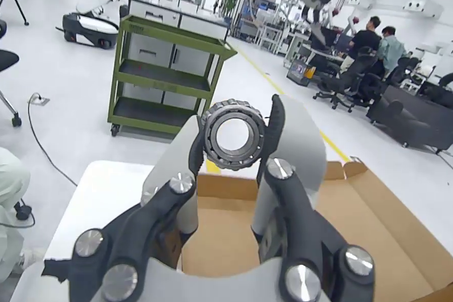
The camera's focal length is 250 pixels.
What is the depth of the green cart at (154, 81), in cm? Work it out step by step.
True size ≈ 61.4 cm
Endpoints: (113, 74), (214, 91)
Size in pixels = √((214 − 113)² + (91 − 74)²) = 102 px
Depth = focal length × true size ÷ size in pixels = 250 × 61.4 ÷ 102 = 150.5 cm
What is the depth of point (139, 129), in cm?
177.2
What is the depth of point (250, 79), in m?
3.585
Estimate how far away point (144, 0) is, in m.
1.495
